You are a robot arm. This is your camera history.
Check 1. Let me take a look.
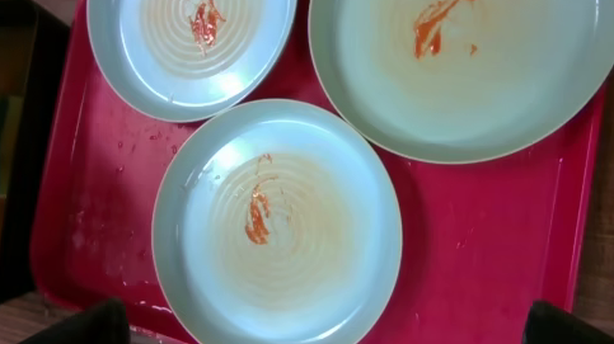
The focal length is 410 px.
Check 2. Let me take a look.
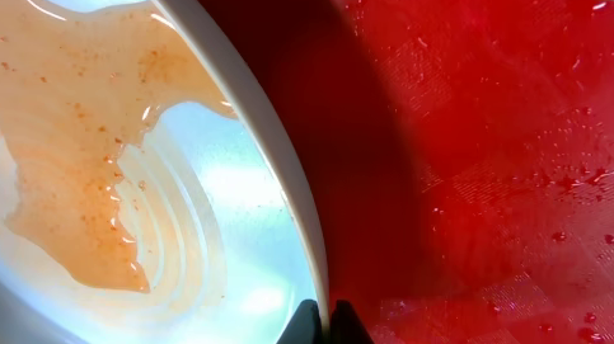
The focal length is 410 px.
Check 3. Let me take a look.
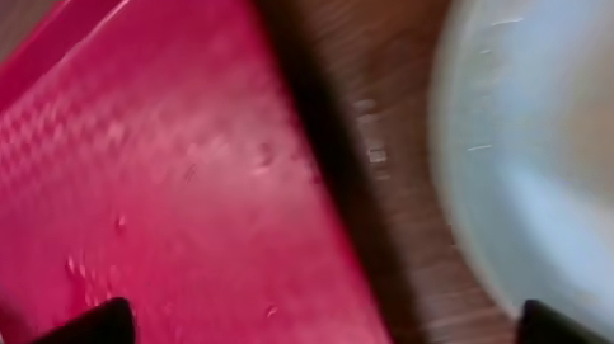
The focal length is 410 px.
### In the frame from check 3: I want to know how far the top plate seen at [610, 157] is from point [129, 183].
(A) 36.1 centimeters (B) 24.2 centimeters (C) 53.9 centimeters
(B) 24.2 centimeters

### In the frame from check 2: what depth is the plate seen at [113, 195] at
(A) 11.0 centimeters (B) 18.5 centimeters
(A) 11.0 centimeters

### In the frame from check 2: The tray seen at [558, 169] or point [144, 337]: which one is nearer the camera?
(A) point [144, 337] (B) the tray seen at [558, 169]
(B) the tray seen at [558, 169]

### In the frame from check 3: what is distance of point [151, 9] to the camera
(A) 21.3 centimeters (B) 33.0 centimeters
(A) 21.3 centimeters

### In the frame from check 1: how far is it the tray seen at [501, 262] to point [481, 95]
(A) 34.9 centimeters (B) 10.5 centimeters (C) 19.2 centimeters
(B) 10.5 centimeters

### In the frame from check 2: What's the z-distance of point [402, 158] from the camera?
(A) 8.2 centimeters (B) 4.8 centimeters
(A) 8.2 centimeters

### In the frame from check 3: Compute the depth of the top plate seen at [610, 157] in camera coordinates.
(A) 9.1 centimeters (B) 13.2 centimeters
(B) 13.2 centimeters

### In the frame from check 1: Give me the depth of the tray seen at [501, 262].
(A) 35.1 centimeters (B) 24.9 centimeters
(B) 24.9 centimeters

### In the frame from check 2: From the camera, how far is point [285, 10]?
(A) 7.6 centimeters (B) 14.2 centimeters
(A) 7.6 centimeters

